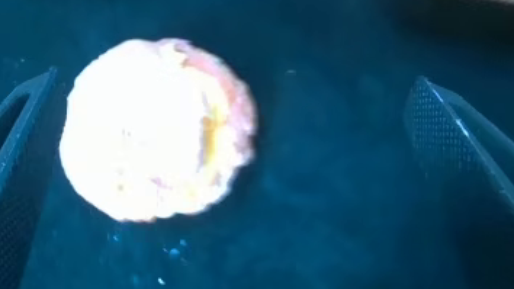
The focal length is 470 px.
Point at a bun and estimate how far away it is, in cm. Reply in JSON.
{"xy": [157, 131], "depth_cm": 16.8}
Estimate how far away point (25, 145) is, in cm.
9.9
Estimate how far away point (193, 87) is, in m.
0.171
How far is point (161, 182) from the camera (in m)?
0.171
